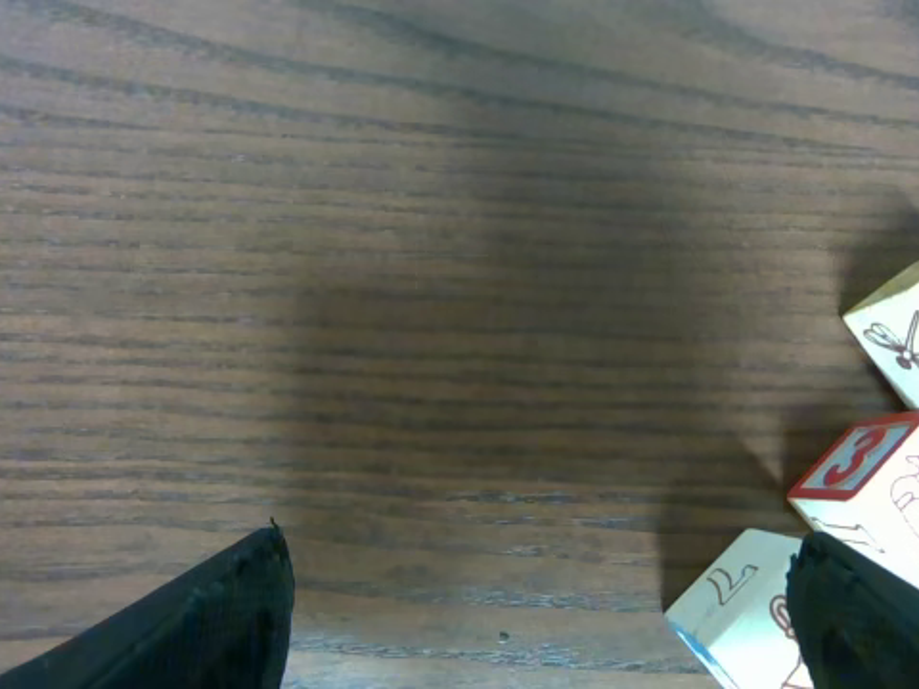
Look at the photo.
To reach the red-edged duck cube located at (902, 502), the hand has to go right.
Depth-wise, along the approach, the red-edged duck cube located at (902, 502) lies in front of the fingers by 3.4 centimeters.
